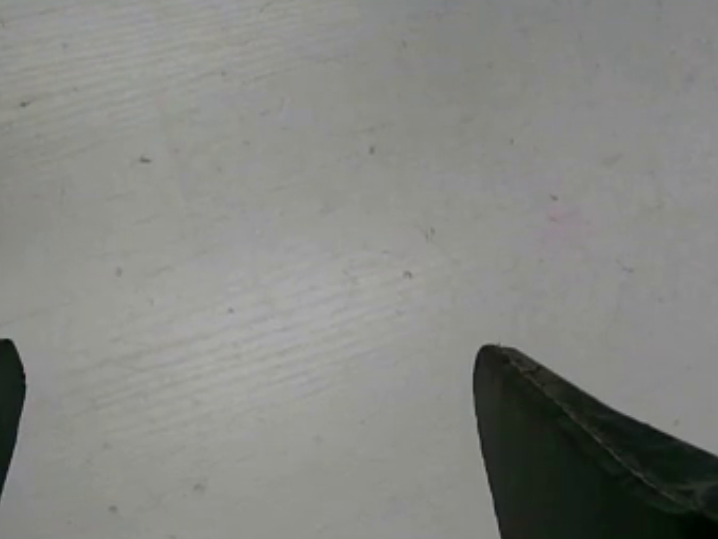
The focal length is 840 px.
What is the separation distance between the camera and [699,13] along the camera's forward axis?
1.377 feet

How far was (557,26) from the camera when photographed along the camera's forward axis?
38.4 cm

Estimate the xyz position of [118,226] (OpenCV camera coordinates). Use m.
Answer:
(-0.090, -0.016, 0.305)

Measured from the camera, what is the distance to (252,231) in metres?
0.329

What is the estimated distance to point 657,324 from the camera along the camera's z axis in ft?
1.406

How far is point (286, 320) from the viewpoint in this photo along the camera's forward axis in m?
0.339

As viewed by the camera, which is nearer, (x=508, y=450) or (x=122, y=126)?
(x=508, y=450)

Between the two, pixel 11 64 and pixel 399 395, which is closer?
pixel 11 64

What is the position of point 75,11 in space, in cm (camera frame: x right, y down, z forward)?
(-10.1, -9.2, 29.0)

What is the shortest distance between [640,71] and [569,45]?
42mm

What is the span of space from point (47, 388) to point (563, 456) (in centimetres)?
24.0

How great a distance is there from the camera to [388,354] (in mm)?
362

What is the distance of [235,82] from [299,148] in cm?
3.7

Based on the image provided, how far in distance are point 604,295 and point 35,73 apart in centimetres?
27.4

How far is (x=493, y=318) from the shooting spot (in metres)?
0.384

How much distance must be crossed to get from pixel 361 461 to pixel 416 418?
1.23 inches

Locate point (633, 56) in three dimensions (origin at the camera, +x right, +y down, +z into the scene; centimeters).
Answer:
(12.7, -10.0, 40.4)

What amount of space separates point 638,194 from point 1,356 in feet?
1.122

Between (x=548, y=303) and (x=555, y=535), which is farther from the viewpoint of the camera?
(x=548, y=303)

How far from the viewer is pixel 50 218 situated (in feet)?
0.964

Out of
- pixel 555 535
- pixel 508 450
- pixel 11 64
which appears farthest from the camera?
pixel 11 64

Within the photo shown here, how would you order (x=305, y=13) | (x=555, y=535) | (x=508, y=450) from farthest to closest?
(x=305, y=13) > (x=508, y=450) > (x=555, y=535)

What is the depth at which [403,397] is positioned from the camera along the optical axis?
0.367 meters
